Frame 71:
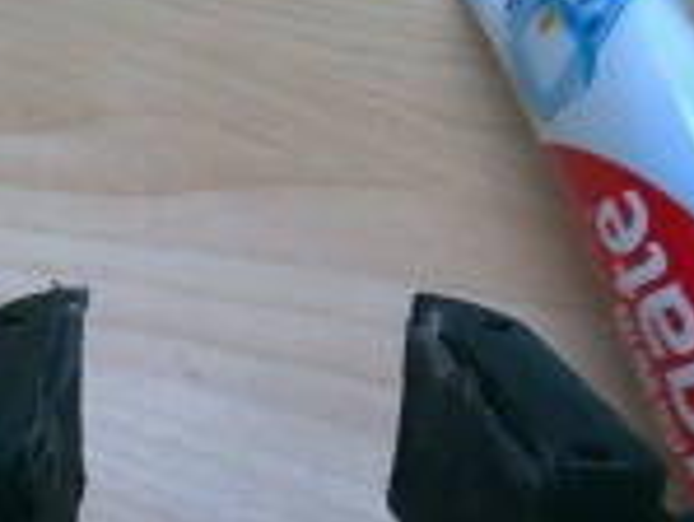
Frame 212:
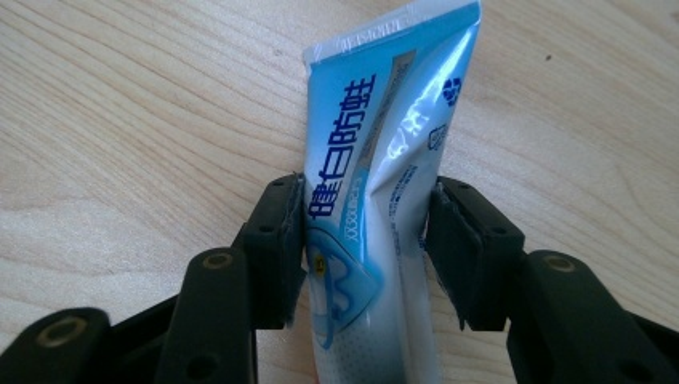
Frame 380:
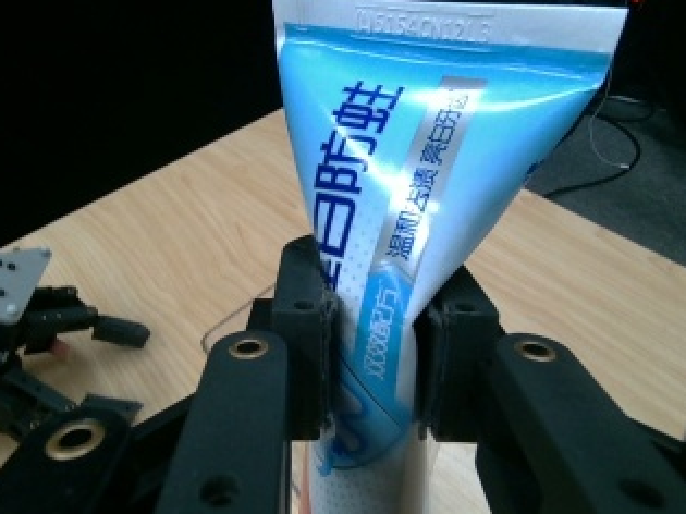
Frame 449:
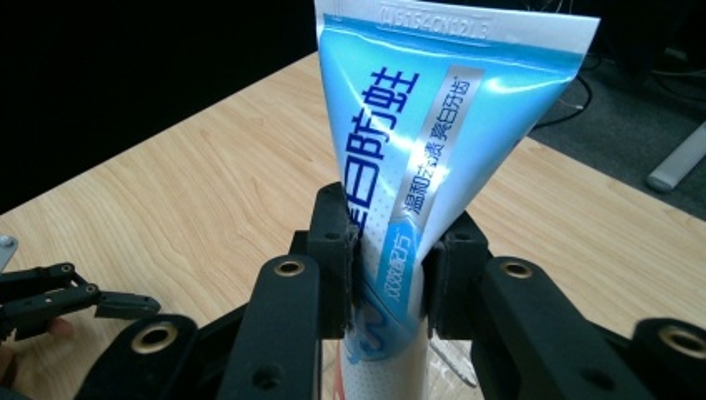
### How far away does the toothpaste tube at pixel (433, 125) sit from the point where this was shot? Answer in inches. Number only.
3.1

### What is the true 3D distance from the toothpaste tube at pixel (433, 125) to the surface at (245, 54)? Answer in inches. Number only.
27.1

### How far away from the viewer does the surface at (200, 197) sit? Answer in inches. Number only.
13.9

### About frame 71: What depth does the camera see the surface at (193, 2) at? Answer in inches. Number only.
9.3

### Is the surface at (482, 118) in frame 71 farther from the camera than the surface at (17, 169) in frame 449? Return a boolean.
false

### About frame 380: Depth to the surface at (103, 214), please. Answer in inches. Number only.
19.5

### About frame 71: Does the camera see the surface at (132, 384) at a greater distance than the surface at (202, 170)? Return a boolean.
false

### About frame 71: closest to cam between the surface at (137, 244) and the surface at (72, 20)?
surface at (137, 244)

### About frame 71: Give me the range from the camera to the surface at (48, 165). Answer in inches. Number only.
7.9

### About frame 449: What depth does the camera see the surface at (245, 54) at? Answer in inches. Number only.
26.8

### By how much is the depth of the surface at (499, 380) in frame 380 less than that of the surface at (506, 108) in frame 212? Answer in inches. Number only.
2.0

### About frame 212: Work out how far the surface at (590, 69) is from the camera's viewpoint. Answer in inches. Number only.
4.9

